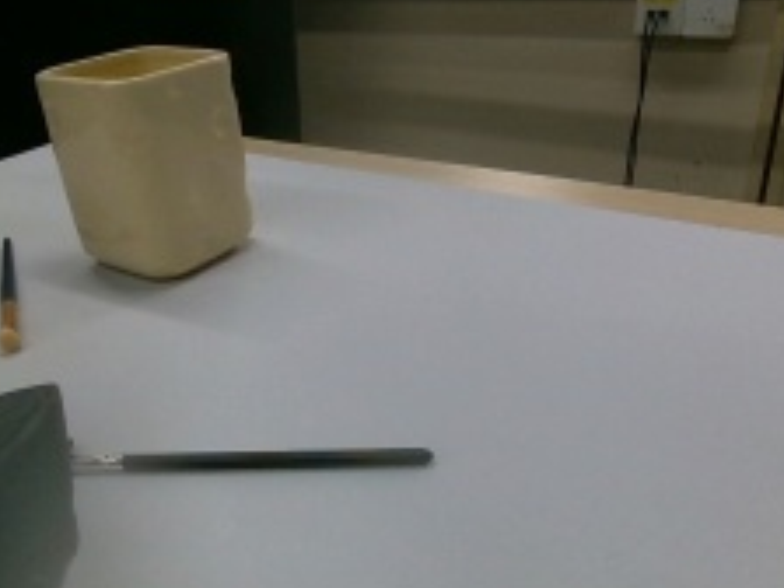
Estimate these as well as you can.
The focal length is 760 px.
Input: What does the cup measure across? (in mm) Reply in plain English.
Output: It measures about 101 mm.
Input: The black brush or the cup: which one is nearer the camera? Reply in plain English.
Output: It's the black brush.
